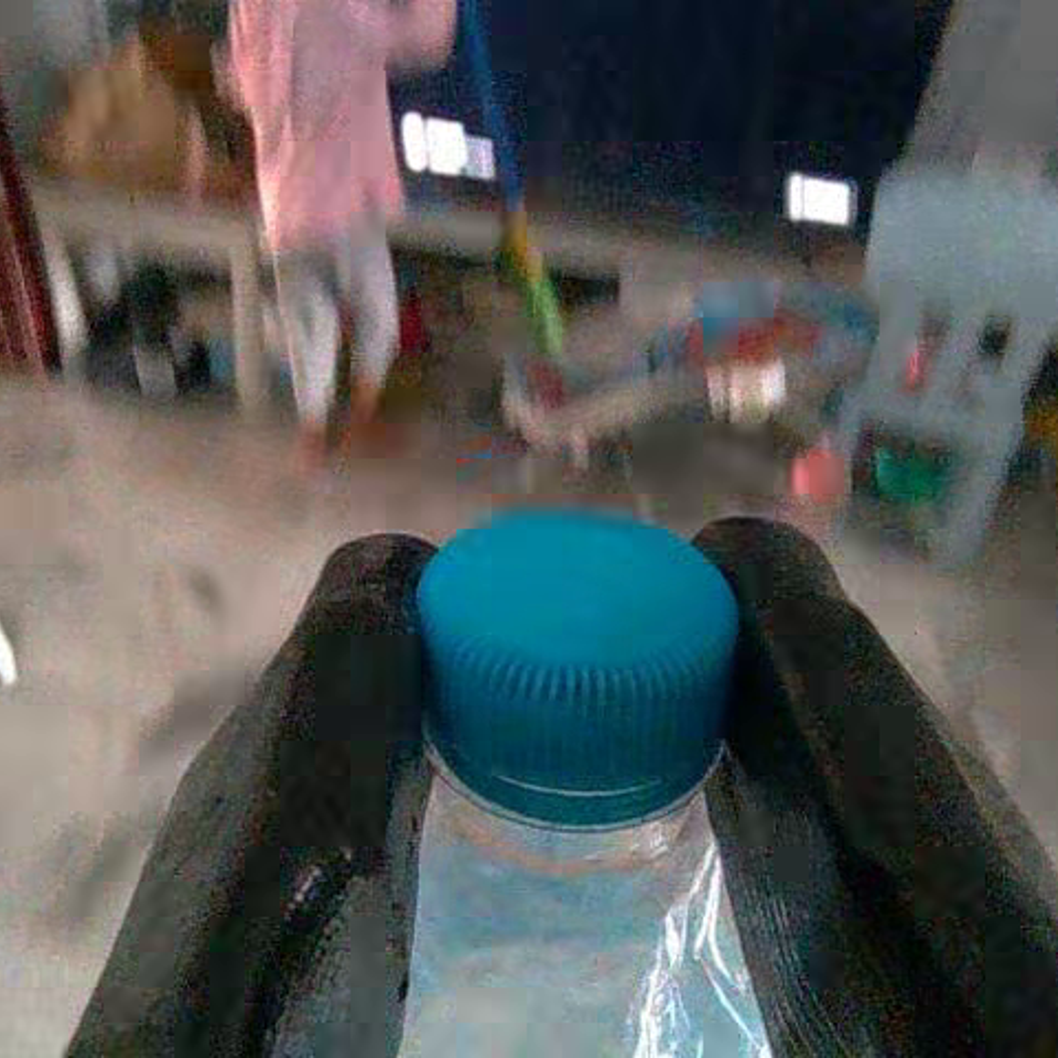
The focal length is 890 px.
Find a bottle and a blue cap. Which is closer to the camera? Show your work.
Bottle: pixel (571, 924), depth ≈ 10.3 cm
Blue cap: pixel (576, 627), depth ≈ 7.4 cm
Depths: 7.4 < 10.3
Answer: blue cap
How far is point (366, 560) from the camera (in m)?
0.087
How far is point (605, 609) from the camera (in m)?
0.076
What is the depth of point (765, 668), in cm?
7.0
